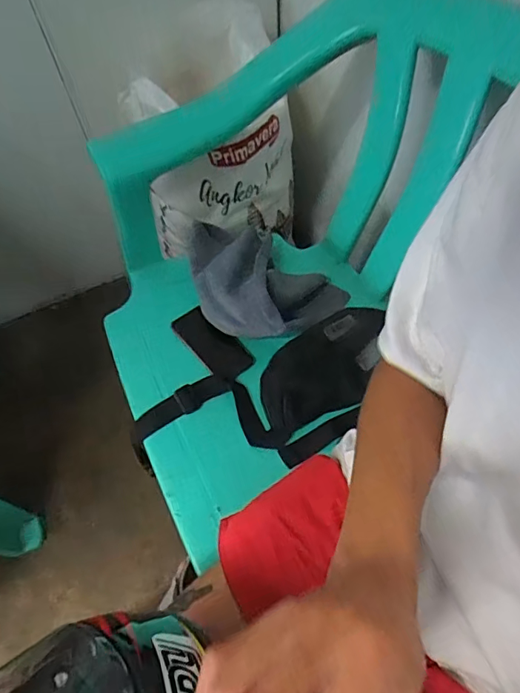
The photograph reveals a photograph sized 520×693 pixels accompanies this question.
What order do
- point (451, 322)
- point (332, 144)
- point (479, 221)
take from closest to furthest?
point (479, 221), point (451, 322), point (332, 144)

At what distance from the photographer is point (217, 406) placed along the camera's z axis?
2.300ft

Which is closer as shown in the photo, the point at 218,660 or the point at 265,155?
the point at 218,660

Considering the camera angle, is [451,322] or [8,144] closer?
[451,322]

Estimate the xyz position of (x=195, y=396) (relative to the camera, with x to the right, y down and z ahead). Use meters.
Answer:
(-0.093, 0.073, 0.698)

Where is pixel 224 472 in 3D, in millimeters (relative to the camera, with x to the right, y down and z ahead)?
(-49, 171, 652)

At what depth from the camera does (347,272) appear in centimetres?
78.2

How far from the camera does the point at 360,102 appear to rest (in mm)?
941

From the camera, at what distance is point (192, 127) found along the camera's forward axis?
67.3 cm

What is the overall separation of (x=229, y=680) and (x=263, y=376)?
1.718ft

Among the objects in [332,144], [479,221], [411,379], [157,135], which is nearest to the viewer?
[479,221]

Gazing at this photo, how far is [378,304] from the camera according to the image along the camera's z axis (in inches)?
29.86

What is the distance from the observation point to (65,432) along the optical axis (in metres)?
1.084

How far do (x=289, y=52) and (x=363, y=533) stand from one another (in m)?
0.630

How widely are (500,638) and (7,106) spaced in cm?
83.2

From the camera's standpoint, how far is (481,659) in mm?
405

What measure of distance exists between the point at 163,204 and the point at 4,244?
0.510 metres

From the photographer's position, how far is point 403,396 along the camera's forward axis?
1.359ft

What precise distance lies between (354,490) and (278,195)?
0.765 m

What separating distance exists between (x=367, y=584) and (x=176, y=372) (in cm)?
54.7

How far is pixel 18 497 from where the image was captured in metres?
0.975

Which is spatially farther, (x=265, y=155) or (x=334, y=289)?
(x=265, y=155)

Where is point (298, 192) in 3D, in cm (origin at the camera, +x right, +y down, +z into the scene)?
(8.5, -34.3, 107.2)
